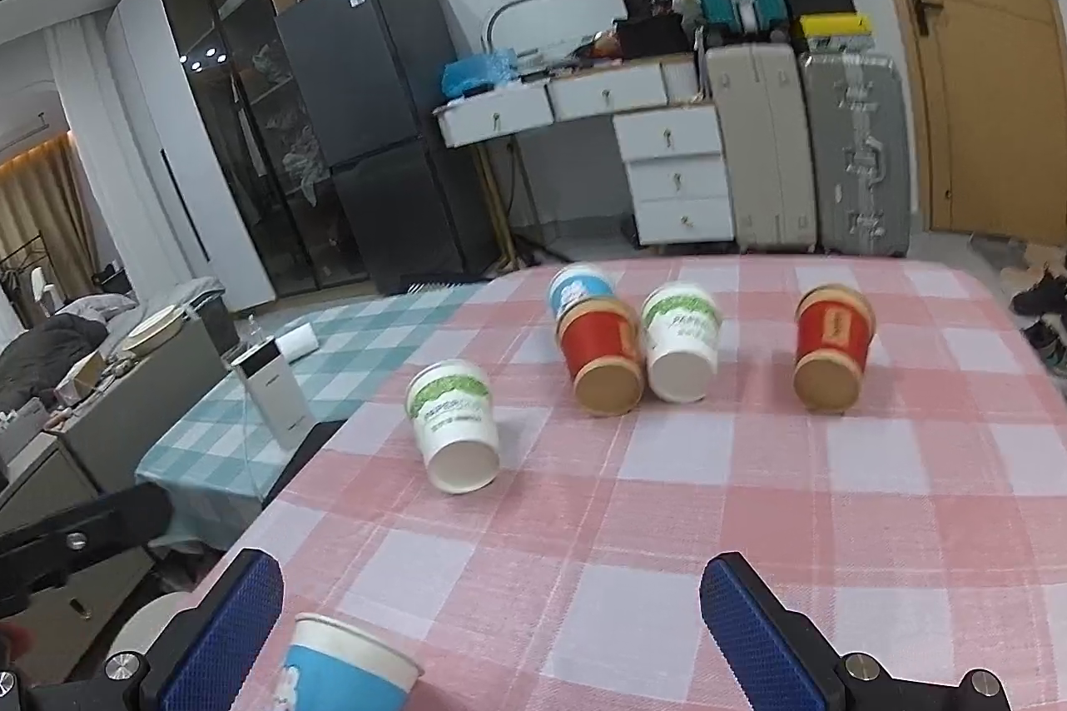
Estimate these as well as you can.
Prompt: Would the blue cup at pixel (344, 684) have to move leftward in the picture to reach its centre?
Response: no

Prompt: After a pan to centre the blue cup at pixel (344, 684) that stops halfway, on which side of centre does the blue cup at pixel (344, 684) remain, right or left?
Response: left

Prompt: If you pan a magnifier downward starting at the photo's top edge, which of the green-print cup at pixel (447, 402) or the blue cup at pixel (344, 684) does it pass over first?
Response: the green-print cup

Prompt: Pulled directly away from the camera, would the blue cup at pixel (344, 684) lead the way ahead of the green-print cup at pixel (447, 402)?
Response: no

